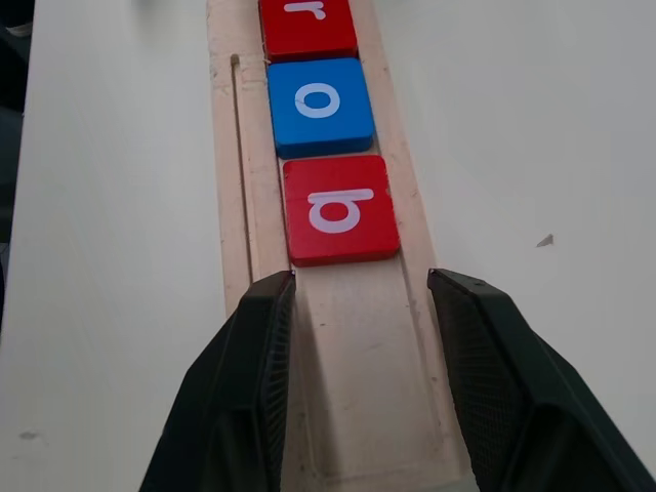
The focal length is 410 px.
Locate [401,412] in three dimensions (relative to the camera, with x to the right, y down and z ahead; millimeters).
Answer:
(20, 42, 100)

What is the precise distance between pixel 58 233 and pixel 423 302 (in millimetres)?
117

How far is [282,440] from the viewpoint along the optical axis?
0.257ft

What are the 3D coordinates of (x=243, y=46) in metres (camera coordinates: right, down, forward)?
(-0.027, -0.068, 0.139)

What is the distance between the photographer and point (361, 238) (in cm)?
11.2

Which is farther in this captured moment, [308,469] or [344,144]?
[344,144]

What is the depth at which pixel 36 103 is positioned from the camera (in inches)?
5.77

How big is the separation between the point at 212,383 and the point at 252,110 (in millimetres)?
93

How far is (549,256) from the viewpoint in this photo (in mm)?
134

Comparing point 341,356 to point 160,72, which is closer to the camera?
point 341,356

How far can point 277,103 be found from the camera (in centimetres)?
12.6

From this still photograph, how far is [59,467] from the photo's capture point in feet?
0.364

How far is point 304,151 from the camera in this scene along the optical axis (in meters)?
0.123

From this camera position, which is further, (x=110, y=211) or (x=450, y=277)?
(x=110, y=211)

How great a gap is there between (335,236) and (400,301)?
0.083ft

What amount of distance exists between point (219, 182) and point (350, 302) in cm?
5.4

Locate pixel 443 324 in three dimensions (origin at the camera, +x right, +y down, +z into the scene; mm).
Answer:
(29, 19, 98)

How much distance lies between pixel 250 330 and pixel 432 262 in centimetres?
6.2

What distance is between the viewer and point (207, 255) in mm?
125

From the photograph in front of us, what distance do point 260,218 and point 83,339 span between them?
6.6cm

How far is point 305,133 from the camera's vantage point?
122 mm
